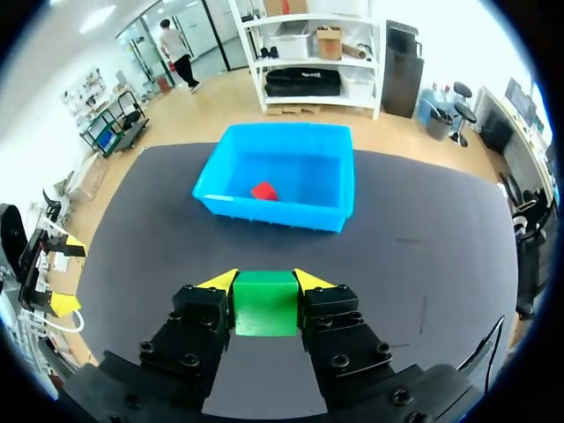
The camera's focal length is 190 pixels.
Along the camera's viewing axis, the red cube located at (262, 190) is 0.292 m out.
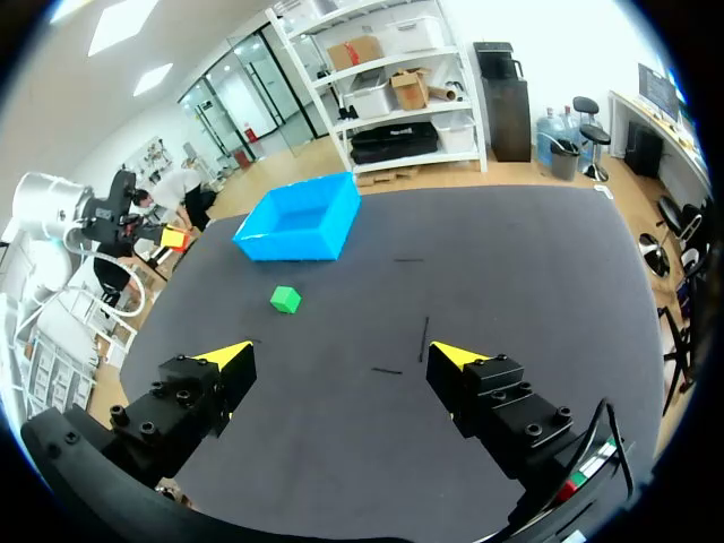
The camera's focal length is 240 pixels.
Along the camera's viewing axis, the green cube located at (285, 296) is 0.351 m out.
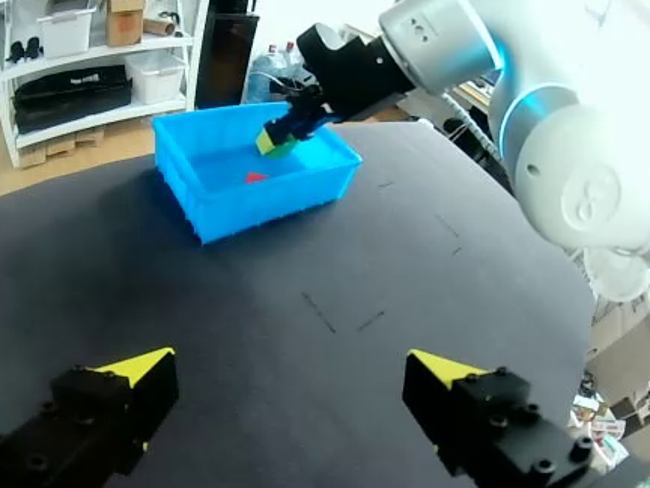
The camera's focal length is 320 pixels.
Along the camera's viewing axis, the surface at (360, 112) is 0.279 m out.
